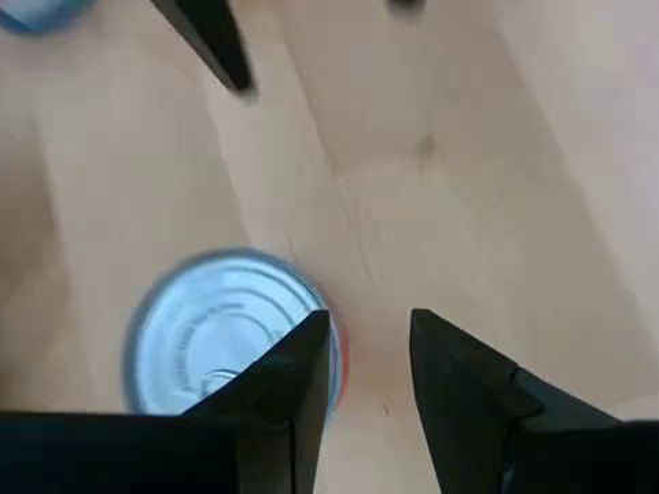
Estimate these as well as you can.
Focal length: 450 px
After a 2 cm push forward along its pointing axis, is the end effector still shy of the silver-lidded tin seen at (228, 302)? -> Yes
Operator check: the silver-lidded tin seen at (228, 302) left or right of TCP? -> Left
